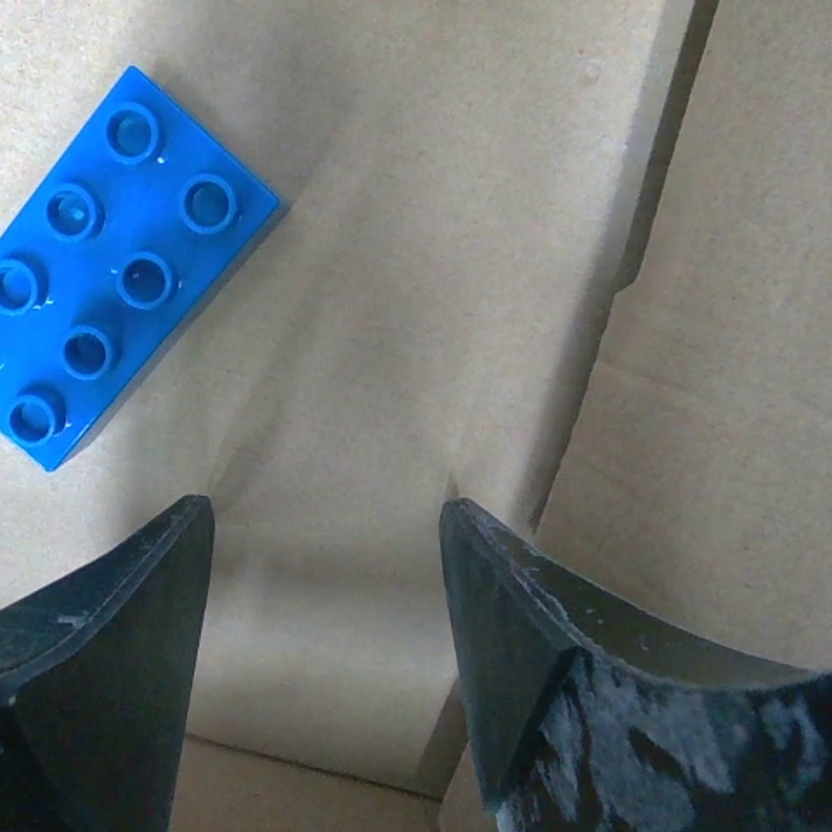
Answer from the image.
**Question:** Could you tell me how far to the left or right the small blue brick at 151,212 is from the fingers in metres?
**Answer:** 0.029 m to the left

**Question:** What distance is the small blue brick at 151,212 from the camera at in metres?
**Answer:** 0.126 m

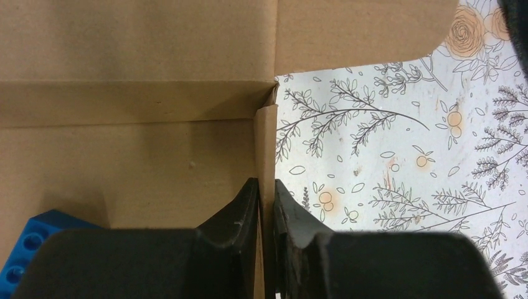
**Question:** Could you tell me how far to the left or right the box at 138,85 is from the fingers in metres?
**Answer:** 0.049 m to the left

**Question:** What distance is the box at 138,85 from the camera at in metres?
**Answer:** 0.104 m

